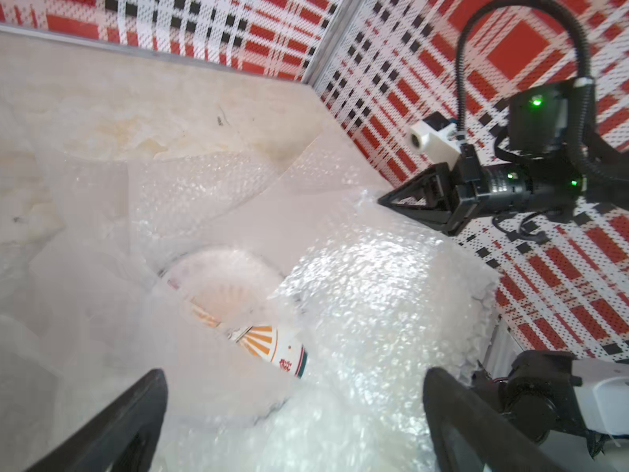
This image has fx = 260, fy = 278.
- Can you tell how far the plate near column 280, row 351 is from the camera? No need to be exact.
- around 30 centimetres
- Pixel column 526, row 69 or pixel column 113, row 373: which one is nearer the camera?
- pixel column 113, row 373
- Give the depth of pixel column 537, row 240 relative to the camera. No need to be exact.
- around 59 centimetres
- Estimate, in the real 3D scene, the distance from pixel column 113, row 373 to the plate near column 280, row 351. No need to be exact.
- around 16 centimetres
